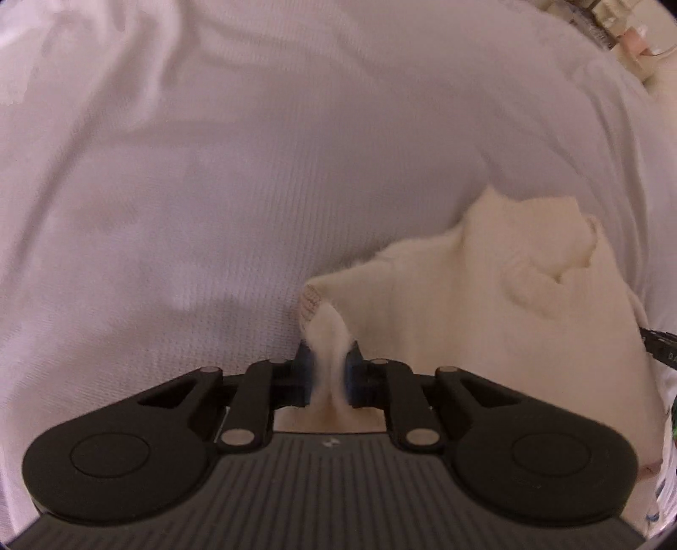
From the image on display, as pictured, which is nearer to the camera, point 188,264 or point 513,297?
point 188,264

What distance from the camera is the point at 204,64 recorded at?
0.607 ft

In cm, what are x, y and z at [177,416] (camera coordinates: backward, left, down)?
(-6.3, 3.7, 3.4)

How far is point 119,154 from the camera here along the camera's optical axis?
0.477 feet

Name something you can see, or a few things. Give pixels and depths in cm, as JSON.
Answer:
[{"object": "white bedsheet", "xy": [211, 211], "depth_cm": 15.3}, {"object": "cream knitted sweater", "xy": [486, 296], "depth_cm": 17.4}, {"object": "ribbed cuff", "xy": [311, 298], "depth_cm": 14.8}]

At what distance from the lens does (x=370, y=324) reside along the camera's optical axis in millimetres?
151

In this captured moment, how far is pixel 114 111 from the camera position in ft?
0.503

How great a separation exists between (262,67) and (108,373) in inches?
8.79

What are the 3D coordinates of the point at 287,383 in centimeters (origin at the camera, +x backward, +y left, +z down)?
(-9.9, 1.6, 3.6)

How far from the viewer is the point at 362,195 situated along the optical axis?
0.185m

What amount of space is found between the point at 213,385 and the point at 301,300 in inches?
2.86

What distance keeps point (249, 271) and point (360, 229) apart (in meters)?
0.066

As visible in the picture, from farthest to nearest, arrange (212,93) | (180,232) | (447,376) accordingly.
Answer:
(212,93) > (180,232) > (447,376)

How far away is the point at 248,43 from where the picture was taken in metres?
0.206

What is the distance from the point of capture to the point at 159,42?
176 mm

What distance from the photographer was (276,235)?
160 mm

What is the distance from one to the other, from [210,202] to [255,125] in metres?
0.062
